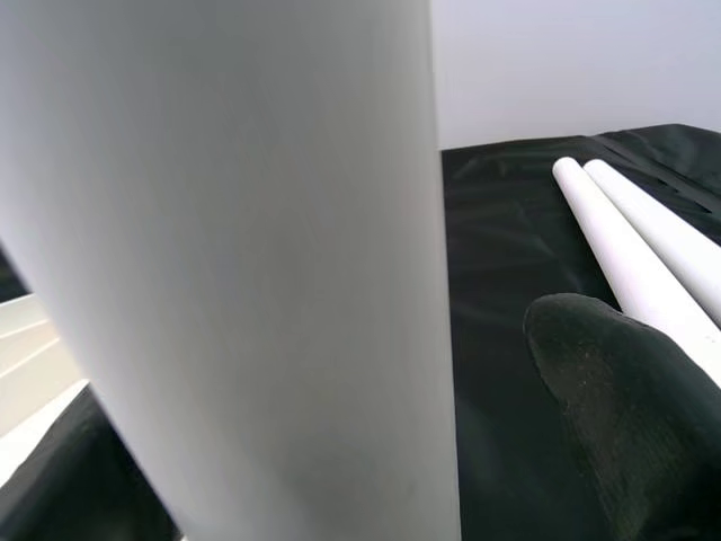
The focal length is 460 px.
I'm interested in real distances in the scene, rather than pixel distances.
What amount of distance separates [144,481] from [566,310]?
0.076 meters

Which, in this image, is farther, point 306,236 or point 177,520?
point 177,520

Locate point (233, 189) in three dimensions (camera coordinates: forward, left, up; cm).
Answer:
(3.8, 1.1, 0.6)

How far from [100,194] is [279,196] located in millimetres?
14

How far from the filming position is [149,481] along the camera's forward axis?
6.5 cm

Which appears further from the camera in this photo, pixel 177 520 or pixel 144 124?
pixel 177 520

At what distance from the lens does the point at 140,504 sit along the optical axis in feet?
0.211

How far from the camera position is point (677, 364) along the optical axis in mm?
63

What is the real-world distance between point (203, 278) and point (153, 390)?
0.015 meters

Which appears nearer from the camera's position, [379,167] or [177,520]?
[379,167]

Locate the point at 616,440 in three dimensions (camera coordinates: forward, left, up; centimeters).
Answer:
(6.7, -3.8, -2.6)

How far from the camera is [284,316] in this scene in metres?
0.044

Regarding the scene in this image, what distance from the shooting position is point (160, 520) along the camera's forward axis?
66 mm

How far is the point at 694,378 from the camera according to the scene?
0.061 m

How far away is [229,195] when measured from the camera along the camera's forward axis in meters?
0.038

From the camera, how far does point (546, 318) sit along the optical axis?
8.8 cm

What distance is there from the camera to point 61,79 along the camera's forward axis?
33 millimetres

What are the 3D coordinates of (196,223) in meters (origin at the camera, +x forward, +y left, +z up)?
(0.038, 0.014, 0.003)

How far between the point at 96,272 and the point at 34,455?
0.037 m
